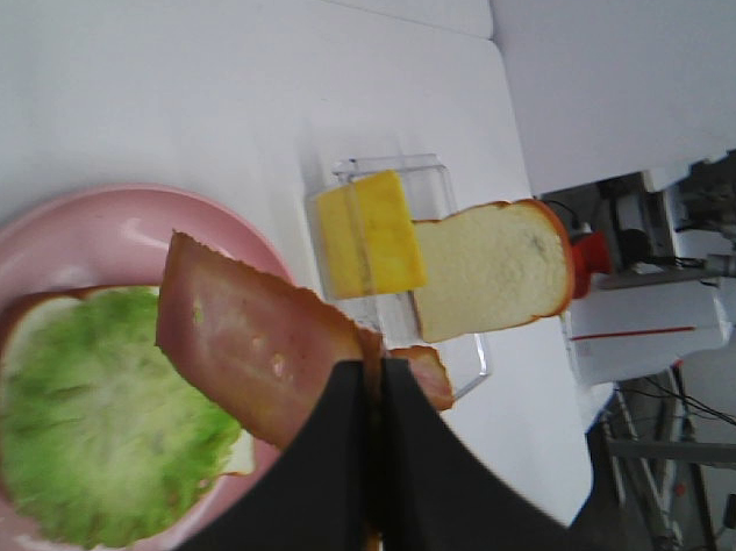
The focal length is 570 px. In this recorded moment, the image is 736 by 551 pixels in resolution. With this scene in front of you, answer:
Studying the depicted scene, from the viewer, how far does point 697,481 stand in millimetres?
3379

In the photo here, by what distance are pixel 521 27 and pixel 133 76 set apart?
0.55m

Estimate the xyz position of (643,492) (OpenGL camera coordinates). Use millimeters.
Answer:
(1419, -1114, -3044)

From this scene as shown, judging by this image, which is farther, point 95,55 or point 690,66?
point 690,66

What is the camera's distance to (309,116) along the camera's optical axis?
0.44m

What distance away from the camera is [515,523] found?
2.57 inches

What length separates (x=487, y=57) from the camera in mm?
703

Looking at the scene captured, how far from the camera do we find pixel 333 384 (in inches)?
4.15

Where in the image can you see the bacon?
[251,345]

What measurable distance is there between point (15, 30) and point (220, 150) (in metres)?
0.12

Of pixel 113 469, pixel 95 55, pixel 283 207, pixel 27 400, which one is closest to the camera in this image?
pixel 27 400

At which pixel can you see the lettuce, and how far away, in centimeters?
(101, 427), 26.5 centimeters

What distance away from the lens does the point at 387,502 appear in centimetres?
9.6

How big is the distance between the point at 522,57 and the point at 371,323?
0.50 m

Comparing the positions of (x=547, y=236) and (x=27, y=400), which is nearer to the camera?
(x=27, y=400)

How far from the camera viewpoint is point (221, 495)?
0.33 m

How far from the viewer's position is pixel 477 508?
0.226 ft

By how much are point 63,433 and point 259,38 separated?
11.51 inches

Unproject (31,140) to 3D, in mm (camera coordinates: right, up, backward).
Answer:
(-167, 67, -285)
